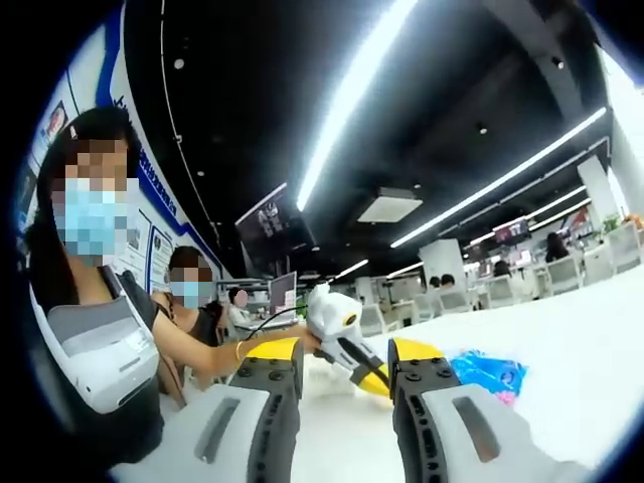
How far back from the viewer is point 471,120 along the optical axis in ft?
6.759

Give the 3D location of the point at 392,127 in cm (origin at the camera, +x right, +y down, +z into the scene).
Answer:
(62.1, -144.4, 227.7)

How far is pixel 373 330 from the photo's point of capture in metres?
2.595

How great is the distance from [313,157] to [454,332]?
2319mm

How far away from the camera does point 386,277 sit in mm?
5573

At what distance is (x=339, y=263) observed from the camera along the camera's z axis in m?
5.941

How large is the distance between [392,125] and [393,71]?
76.8 cm

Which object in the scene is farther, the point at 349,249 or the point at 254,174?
the point at 349,249

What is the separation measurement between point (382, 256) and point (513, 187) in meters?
3.891

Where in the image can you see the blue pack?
(488, 372)

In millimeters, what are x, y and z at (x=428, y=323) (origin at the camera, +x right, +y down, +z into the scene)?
(486, 439, 1086)

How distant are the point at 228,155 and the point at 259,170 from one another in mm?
527

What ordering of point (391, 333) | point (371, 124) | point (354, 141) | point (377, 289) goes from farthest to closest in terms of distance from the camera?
point (377, 289), point (354, 141), point (371, 124), point (391, 333)

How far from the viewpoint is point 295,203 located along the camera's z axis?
1070 millimetres

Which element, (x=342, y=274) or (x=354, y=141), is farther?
(x=342, y=274)

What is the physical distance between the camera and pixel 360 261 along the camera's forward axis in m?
5.838

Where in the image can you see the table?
(574, 342)

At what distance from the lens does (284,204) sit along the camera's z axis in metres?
1.091

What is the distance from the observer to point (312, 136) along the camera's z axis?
92.61 inches
